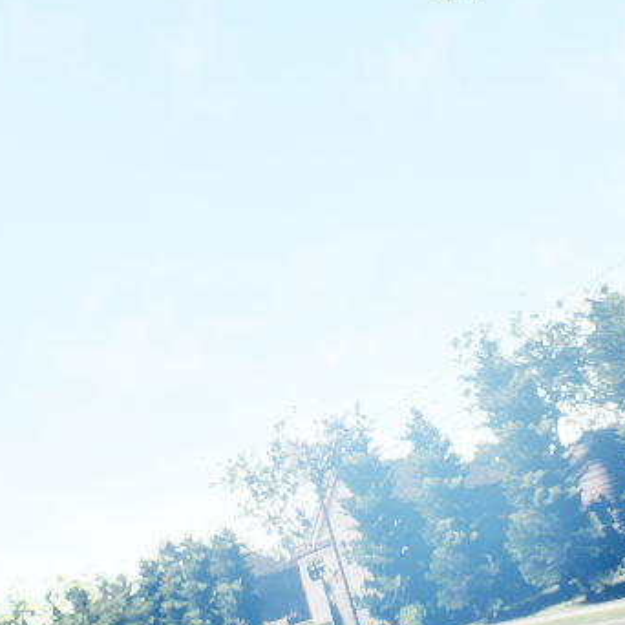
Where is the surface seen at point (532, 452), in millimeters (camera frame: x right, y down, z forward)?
(9379, 6049, 23504)

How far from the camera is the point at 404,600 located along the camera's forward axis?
28.0 meters

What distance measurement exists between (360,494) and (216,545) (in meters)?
17.0

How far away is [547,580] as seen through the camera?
21346 mm

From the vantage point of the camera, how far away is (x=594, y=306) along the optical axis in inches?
869

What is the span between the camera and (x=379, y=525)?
31.6m

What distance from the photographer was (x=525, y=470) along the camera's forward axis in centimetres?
2384

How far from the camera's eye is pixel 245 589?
1673 inches

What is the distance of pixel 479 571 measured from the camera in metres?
25.4

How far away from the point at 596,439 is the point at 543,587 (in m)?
9.07

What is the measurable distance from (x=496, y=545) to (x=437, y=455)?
5074mm

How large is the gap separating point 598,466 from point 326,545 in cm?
3007

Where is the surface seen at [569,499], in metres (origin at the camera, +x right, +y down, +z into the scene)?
(10.45, 7.69, 22.15)

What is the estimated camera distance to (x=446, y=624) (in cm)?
2750

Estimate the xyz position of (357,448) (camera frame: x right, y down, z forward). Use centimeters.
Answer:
(275, 824, 3345)

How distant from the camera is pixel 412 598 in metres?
28.3
